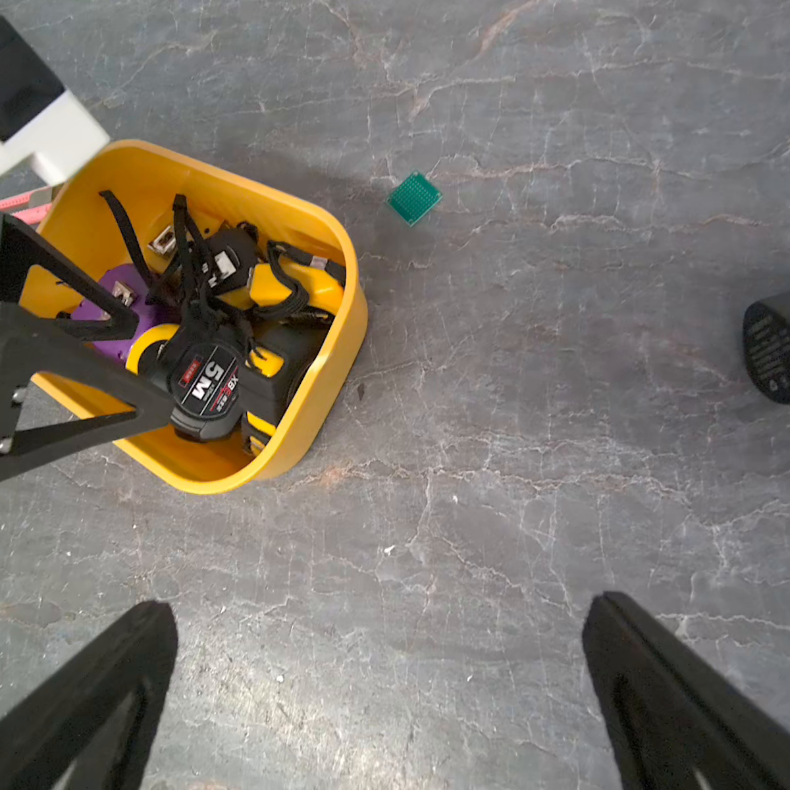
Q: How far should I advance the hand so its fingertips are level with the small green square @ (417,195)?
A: 27.1 centimetres
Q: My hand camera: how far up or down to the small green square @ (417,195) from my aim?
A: Up by 5.8 centimetres
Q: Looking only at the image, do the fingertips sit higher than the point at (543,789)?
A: Yes
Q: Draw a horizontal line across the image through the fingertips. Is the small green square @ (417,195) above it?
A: Yes
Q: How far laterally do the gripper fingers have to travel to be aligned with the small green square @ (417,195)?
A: Right by 2.4 centimetres
